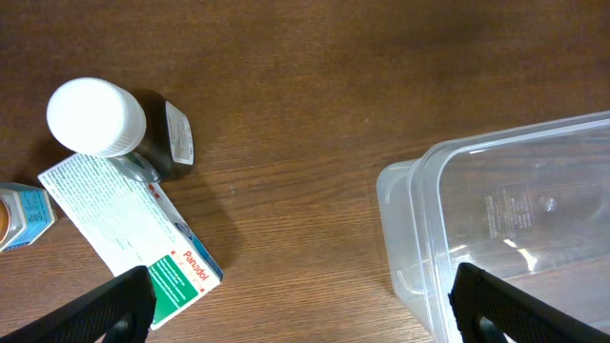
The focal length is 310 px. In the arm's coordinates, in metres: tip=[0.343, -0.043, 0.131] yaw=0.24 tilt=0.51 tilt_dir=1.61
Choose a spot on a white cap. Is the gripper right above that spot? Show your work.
White cap: at (96, 119)
Where the gripper would land: (284, 224)
Error right in the image ≈ -0.077 m
Error up in the image ≈ 0.055 m
Image right, in the arm's axes = (cos(yaw), sin(yaw)) = (cos(0.24), sin(0.24)) = (0.971, 0.238)
Image up, in the arm's axes = (-sin(yaw), cos(yaw)) = (-0.238, 0.971)
Move = error right × image right + error up × image up = -0.077 × (0.971, 0.238) + 0.055 × (-0.238, 0.971) = (-0.088, 0.035) m
Target = tip + move = (0.343, -0.043) + (-0.088, 0.035) = (0.255, -0.008) m
Length of the move = √((-0.088)² + 0.035²) = 0.095 m
Lined up (within 0.02 m)? 0.095 ≥ 0.02, so no
